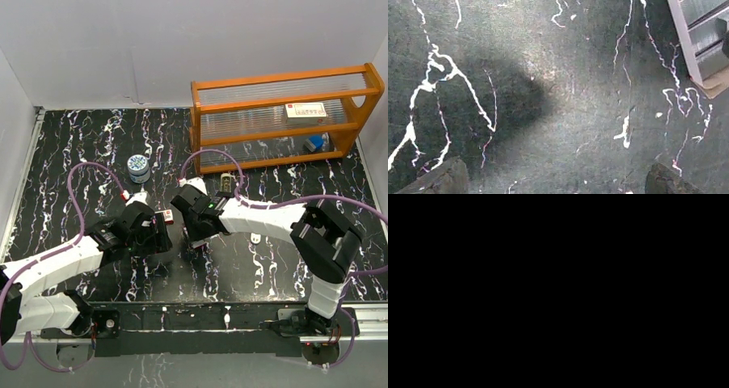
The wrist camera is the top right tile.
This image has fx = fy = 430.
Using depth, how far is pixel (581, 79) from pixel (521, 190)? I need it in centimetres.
5.6 centimetres

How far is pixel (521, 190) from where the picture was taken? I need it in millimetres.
189 millimetres

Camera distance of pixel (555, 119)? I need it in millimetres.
186 millimetres

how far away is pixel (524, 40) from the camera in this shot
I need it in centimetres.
17.1 centimetres

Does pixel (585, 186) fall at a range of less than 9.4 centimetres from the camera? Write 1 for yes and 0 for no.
0

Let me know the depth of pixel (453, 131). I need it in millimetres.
170 millimetres

